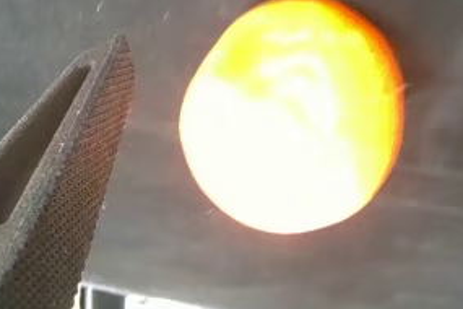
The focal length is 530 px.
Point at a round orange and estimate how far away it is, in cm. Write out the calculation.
Pixel: (291, 113)
Endpoints: (205, 58), (389, 175)
Apparent span = √((389 − 205)² + (175 − 58)²) = 218 px
Actual span ≈ 6.9 cm
Distance from the camera = focal length × actual span ÷ apparent span = 530 × 6.9 ÷ 218 = 16.8 cm
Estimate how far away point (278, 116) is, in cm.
15.5
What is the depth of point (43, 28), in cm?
23.1
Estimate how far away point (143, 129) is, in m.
0.25
